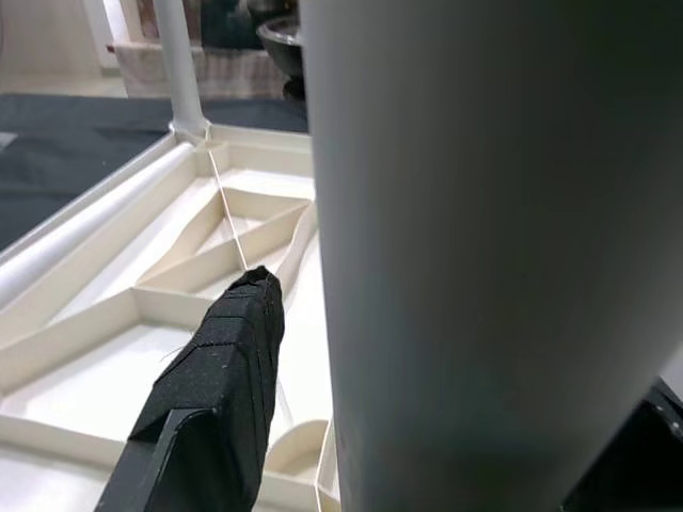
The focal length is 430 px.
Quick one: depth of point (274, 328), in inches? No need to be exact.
about 3 inches
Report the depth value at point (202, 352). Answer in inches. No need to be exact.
about 3 inches
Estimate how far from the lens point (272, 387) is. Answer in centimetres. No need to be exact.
about 8 centimetres
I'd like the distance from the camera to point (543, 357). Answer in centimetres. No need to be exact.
about 5 centimetres
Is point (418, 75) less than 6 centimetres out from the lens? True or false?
true
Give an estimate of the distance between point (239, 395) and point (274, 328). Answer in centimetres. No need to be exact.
about 2 centimetres
